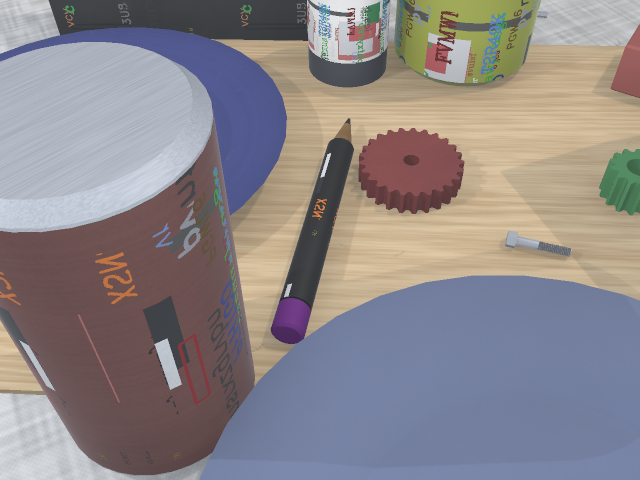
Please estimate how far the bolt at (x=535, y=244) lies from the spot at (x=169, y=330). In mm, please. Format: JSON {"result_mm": 171}
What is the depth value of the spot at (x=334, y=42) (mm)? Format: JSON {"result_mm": 347}
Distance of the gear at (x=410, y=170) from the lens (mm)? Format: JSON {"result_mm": 302}
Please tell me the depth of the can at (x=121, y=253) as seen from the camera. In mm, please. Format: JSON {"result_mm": 141}
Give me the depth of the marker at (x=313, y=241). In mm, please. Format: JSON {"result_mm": 270}
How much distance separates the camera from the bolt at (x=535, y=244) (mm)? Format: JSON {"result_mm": 279}
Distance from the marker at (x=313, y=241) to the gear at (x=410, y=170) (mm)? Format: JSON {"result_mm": 62}
